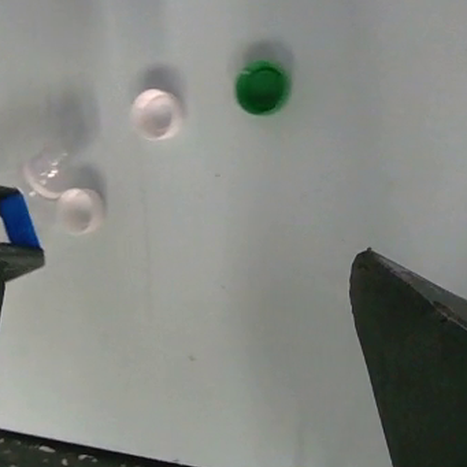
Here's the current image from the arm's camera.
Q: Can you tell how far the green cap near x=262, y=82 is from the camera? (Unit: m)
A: Somewhere near 0.33 m.
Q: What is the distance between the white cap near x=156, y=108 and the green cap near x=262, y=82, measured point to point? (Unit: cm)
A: Best guess: 7 cm.
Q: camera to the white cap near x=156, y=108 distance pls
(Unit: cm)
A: It's about 37 cm away.
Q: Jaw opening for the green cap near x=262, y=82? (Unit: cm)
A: Probably around 3 cm.
